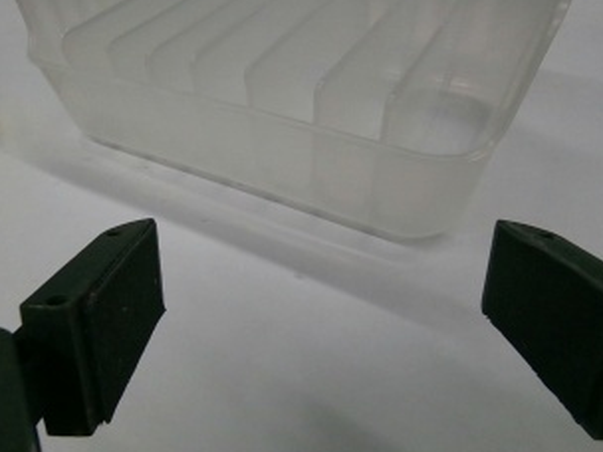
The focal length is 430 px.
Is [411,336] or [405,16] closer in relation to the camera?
[411,336]

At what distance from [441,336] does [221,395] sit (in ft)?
0.262

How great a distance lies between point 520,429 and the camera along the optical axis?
135 mm

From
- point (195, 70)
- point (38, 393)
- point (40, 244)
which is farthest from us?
point (40, 244)

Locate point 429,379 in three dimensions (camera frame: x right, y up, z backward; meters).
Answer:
(0.043, -0.052, -0.145)

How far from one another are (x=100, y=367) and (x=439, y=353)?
0.388ft

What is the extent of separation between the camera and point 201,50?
17.2 centimetres

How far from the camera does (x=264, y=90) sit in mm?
173

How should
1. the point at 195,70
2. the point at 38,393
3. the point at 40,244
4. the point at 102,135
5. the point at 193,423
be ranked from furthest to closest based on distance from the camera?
the point at 102,135
the point at 40,244
the point at 195,70
the point at 193,423
the point at 38,393

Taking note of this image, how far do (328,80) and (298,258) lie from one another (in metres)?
0.072

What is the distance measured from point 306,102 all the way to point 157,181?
0.276ft

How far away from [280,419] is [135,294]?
7.8 cm

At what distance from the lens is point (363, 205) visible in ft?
0.561

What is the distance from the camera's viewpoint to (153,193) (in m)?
0.210

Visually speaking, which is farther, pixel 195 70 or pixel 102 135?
pixel 102 135

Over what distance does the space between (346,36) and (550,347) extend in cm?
19.6

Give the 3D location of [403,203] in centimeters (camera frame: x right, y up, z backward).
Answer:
(3.8, 0.8, -16.1)

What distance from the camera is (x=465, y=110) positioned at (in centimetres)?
24.4

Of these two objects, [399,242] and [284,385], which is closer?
[284,385]

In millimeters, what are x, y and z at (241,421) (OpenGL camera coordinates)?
(-20, -63, -138)

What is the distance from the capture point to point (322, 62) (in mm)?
217

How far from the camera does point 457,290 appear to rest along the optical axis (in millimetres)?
168

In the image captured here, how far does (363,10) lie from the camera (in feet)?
0.783
